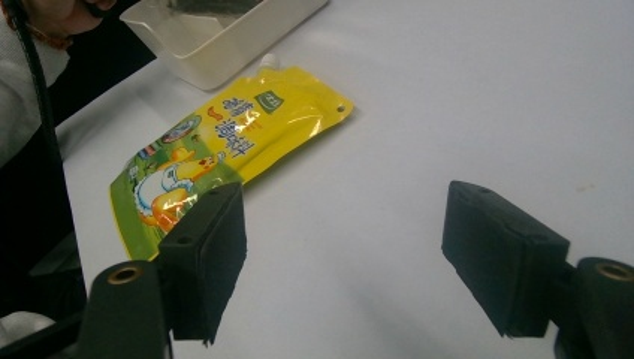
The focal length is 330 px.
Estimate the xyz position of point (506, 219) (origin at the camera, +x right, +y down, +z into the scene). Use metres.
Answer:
(0.044, 0.009, 0.074)

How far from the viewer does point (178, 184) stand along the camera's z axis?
0.804ft

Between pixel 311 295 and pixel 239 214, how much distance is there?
9.9cm

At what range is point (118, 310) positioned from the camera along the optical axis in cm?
5.6

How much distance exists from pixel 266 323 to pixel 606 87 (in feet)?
0.803

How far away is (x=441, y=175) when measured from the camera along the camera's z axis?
19.6 centimetres

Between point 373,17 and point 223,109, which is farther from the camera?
point 373,17

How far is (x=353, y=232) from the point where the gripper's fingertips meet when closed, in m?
0.084

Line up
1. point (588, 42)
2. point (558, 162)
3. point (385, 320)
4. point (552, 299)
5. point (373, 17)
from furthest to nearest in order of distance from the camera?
point (373, 17), point (588, 42), point (558, 162), point (385, 320), point (552, 299)

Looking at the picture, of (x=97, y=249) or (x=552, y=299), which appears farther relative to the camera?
(x=97, y=249)

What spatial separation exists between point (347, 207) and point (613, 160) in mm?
142

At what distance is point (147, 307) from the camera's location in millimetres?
56

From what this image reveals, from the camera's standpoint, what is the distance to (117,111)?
0.441 metres

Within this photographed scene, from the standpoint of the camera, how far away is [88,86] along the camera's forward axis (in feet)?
1.785

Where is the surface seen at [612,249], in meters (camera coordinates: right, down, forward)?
(0.131, 0.030, 0.143)

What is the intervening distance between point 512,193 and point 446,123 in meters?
0.068

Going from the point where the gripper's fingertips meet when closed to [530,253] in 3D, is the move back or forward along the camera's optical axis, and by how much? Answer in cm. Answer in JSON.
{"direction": "back", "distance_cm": 4.7}

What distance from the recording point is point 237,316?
0.184 m

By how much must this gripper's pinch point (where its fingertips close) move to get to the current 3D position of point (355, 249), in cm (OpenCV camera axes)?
(1.3, 3.1, 7.3)

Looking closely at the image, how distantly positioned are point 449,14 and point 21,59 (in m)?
0.443

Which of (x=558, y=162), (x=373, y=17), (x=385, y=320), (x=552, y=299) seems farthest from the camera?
(x=373, y=17)

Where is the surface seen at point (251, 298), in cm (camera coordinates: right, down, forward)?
(-3.7, 6.8, 18.8)

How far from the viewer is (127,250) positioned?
23.7cm

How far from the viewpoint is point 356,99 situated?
27.2 cm

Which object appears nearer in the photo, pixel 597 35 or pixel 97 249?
pixel 597 35

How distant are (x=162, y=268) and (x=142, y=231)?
0.642 feet

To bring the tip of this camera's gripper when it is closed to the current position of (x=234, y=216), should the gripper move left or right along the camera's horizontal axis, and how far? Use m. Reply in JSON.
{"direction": "left", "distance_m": 0.032}
